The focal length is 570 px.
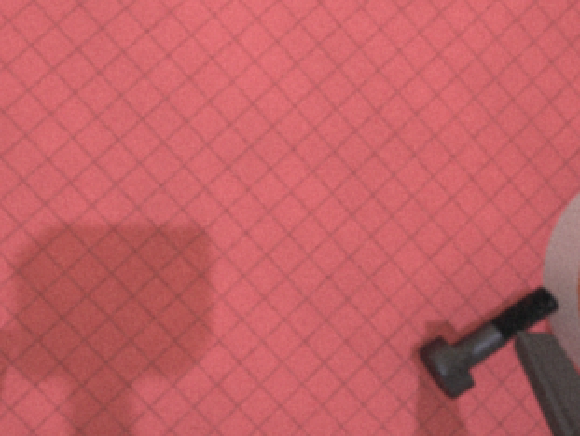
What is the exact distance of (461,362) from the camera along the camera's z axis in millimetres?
155

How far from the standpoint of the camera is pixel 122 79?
0.14m

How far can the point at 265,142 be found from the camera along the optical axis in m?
0.15

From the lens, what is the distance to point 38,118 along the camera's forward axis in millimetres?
142

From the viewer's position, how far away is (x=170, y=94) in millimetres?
148

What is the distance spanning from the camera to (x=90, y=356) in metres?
0.15

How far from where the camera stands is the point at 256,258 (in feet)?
0.52
